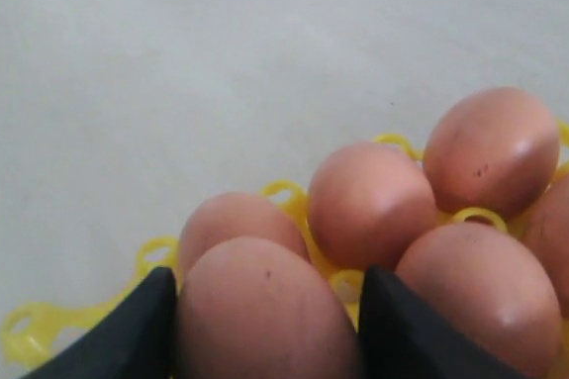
Prompt: sideways move needed to align with the tray at (31, 333), in centimetres? Tell me briefly.
Response: Should be 7.7 centimetres left.

Prompt: What vertical jog, in the gripper's frame, puts the fingertips in line with the tray at (31, 333), in centimetres? Answer in a sentence.
Response: That's 3.3 centimetres down, gripper frame.

Prompt: Project the fingertip-to-tray at (31, 333) vector onto the approach axis: how long is it, in centimetres? Tell me briefly.
Response: Estimated 3.0 centimetres.

